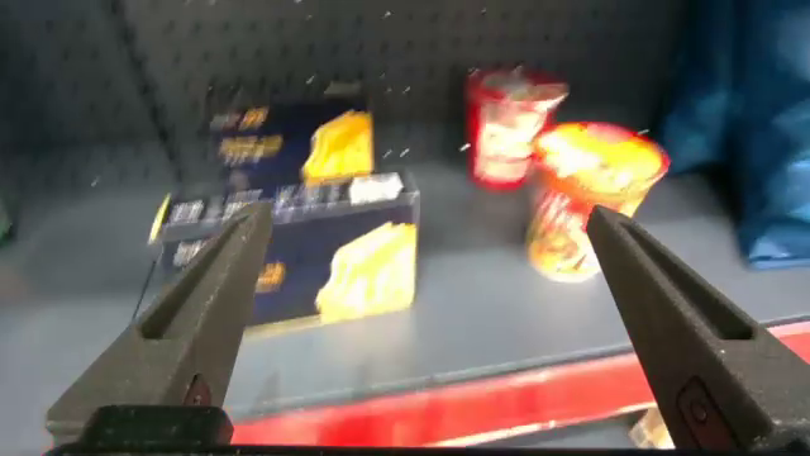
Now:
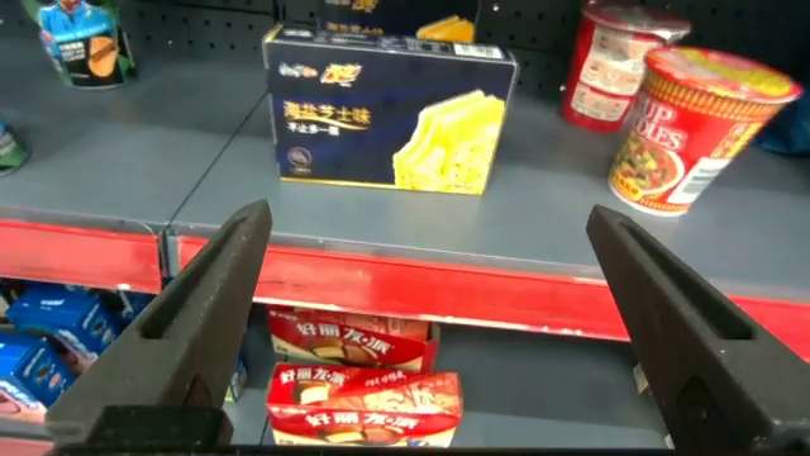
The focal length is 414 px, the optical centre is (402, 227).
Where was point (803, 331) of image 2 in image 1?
hidden
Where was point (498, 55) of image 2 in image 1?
[396, 188]
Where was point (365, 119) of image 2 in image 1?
[278, 273]
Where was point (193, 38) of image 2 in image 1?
[71, 175]
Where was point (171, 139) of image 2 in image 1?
[68, 317]
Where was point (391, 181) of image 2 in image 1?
[317, 314]
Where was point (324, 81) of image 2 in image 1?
hidden
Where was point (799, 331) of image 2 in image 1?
hidden
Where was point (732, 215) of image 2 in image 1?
hidden
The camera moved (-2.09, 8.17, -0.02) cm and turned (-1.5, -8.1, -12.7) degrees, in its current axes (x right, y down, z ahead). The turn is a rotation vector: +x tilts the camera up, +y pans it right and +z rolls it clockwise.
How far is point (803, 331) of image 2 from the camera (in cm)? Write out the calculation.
Same point in image 1: hidden, so can't triangulate
Depth by eye ≈ 27.9 cm
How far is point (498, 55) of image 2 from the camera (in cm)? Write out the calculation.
Same point in image 1: (396, 188)
Lens distortion: small
Without the rotation = (396, 188) rotated by (1.5, 8.1, 12.7) degrees = (464, 183)
Shift in y = 183 - 55 = 128 px
Pixels from centre = 183 - 227 = -44 px
Depth = (focal length × move down - pixels from centre × move ahead) / shift = (414 × 8.17 - (-44) × (-0.02)) / 128 = (3382.38 - 0.88) / 128 = 3381.5 / 128 = 26.4 cm
